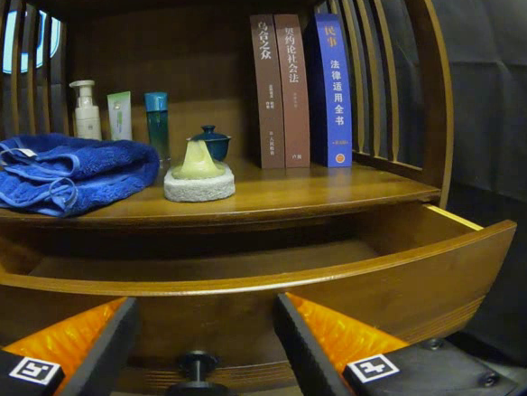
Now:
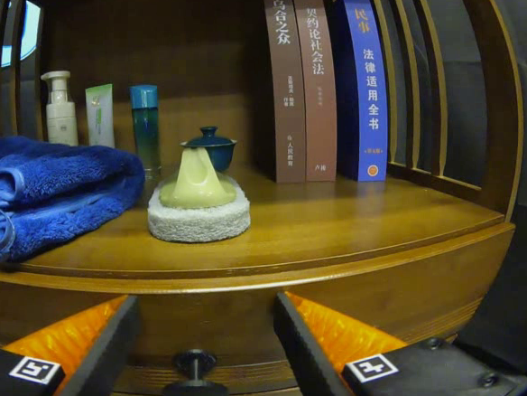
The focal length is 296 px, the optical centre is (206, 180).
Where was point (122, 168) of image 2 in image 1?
[143, 156]
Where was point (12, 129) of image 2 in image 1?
[45, 127]
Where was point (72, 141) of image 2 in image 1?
[98, 137]
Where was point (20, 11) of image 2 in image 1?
[40, 23]
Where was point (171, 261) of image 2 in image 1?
[181, 211]
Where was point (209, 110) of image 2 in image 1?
[208, 112]
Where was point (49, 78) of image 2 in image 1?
[77, 86]
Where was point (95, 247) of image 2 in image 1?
[127, 208]
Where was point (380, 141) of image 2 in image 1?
[345, 134]
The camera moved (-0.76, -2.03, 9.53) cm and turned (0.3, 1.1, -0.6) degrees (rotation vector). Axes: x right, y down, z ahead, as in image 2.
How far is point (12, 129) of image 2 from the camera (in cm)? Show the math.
Match in image 1: (45, 127)
Lens distortion: too large to triangulate
Depth by eye ≈ 36.0 cm
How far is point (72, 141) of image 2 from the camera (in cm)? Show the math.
Match in image 1: (98, 137)
Lens distortion: too large to triangulate
Depth by eye ≈ 38.7 cm
